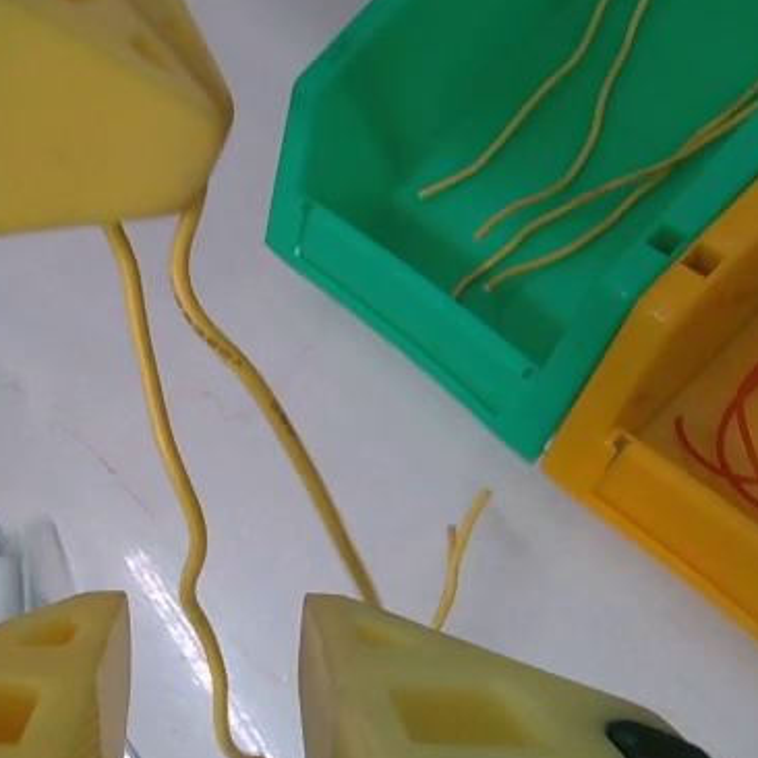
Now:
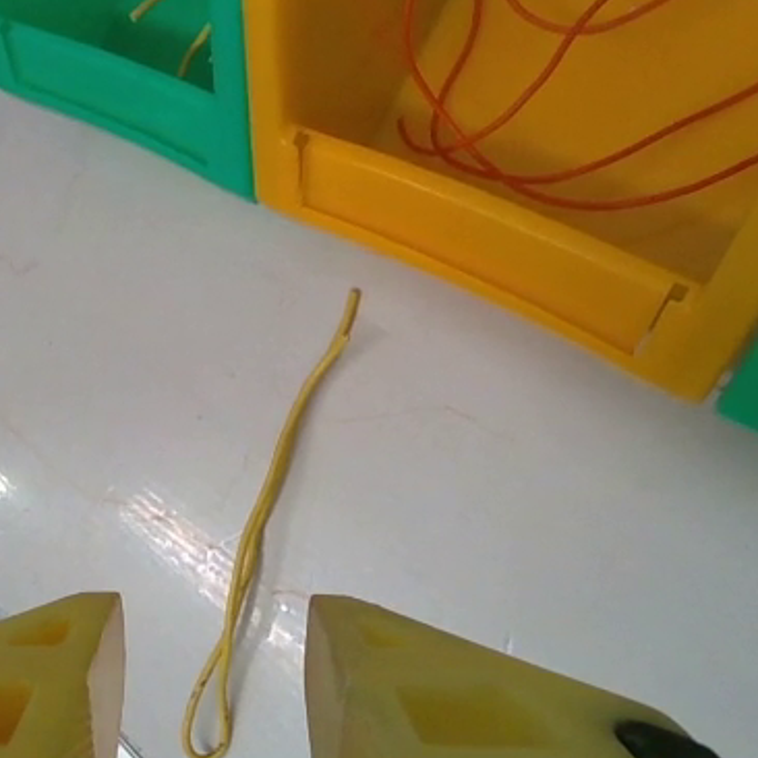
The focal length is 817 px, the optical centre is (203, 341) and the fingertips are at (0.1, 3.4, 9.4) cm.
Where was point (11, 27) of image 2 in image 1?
[313, 208]
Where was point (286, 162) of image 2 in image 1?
[598, 457]
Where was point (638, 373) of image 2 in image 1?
out of view
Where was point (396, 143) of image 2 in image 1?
[674, 445]
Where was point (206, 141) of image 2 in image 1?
[502, 396]
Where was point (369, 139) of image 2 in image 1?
[647, 432]
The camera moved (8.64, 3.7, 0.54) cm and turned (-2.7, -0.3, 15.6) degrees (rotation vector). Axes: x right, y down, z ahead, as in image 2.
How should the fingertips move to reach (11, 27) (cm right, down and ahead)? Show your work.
Match in image 1: (313, 208)
Lens distortion: small
With the camera's turn undone = (313, 208) rotated by (2.7, 0.3, -15.6) degrees = (273, 143)
Shift in x = 273 - 11 = 262 px
Pixels from centre = 273 - 203 = 70 px
Depth = (focal length × move right - pixels from centre × move ahead) / shift = (817 × 8.64 - 70 × 0.54) / 262 = (7058.88 - 37.8) / 262 = 7021.08 / 262 = 26.8 cm
Right of the camera = (x - centre x) × depth / focal length = (11 - 203) × 26.8 / 817 = -6.3 cm
Down from the camera = (y - centre y) × depth / focal length = (27 - 341) × 26.8 / 817 = -10.3 cm
From the fingertips = (right, down, depth) - fingertips = (-6.3, -10.3, 26.8) - (0.1, 3.4, 9.4) = (-6.4, -13.7, 17.4) cm
If I closed now, would that point be between the fingertips? no
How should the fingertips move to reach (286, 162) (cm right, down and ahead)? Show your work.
Match in image 1: (598, 457)
Lens distortion: small
With the camera's turn undone = (598, 457) rotated by (2.7, 0.3, -15.6) degrees = (614, 308)
Shift in x = 614 - 286 = 328 px
Pixels from centre = 614 - 203 = 411 px
Depth = (focal length × move right - pixels from centre × move ahead) / shift = (817 × 8.64 - 411 × 0.54) / 328 = (7058.88 - 221.94) / 328 = 6836.94 / 328 = 20.8 cm
Right of the camera = (x - centre x) × depth / focal length = (286 - 203) × 20.8 / 817 = 2.1 cm
Down from the camera = (y - centre y) × depth / focal length = (162 - 341) × 20.8 / 817 = -4.6 cm
From the fingertips = (right, down, depth) - fingertips = (2.1, -4.6, 20.8) - (0.1, 3.4, 9.4) = (2.0, -8.0, 11.4) cm
If I closed now, would that point be between the fingertips? no
